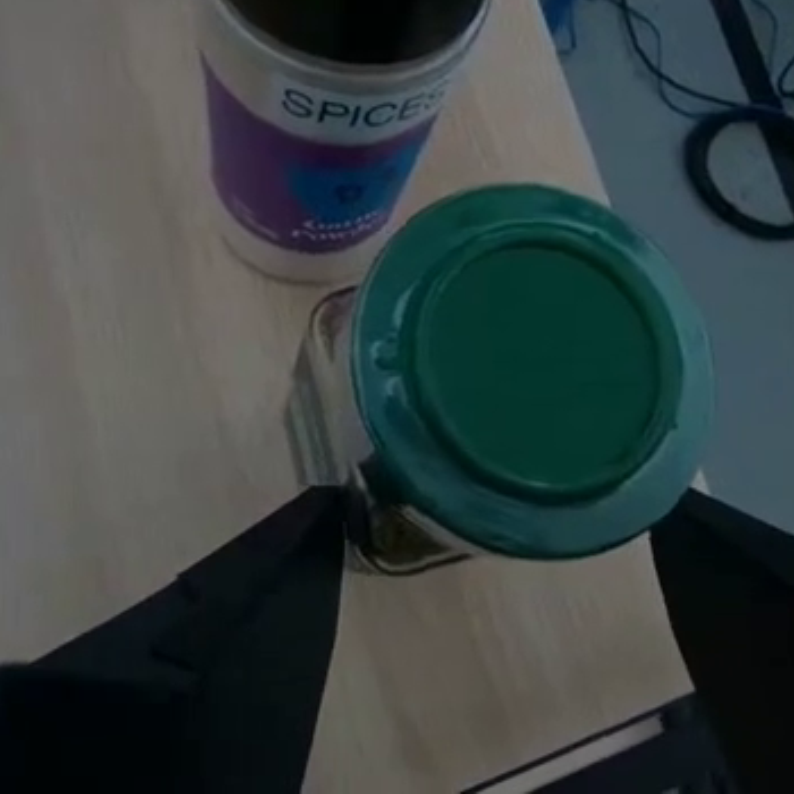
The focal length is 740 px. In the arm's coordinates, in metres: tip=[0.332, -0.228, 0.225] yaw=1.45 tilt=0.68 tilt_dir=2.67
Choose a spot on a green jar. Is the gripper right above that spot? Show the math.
Green jar: at (502, 398)
Going straight down, the gripper lands at: (502, 516)
Gap right in the image ≈ -0.010 m
Gap up in the image ≈ 0.010 m
Image right, in the arm's axes = (cos(yaw), sin(yaw)) = (cos(1.45), sin(1.45)) = (0.121, 0.993)
Image up, in the arm's axes = (-sin(yaw), cos(yaw)) = (-0.993, 0.121)
Move = gap right × image right + gap up × image up = -0.010 × (0.121, 0.993) + 0.010 × (-0.993, 0.121) = (-0.011, -0.009) m
Goal = tip + move = (0.332, -0.228) + (-0.011, -0.009) = (0.321, -0.237) m
Distance to move = √((-0.011)² + (-0.009)²) = 0.014 m
Lined up (within 0.02 m)? 0.014 < 0.02, so yes
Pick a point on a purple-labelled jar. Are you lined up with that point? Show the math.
Purple-labelled jar: at (336, 53)
Going straight down, the gripper lands at: (502, 516)
Gap right in the image ≈ -0.028 m
Gap up in the image ≈ 0.065 m
Image right, in the arm's axes = (cos(yaw), sin(yaw)) = (cos(1.45), sin(1.45)) = (0.121, 0.993)
Image up, in the arm's axes = (-sin(yaw), cos(yaw)) = (-0.993, 0.121)
Move = gap right × image right + gap up × image up = -0.028 × (0.121, 0.993) + 0.065 × (-0.993, 0.121) = (-0.068, -0.020) m
Goal = tip + move = (0.332, -0.228) + (-0.068, -0.020) = (0.264, -0.248) m
Distance to move = √((-0.068)² + (-0.020)²) = 0.071 m
Lined up (within 0.02 m)? 0.071 ≥ 0.02, so no
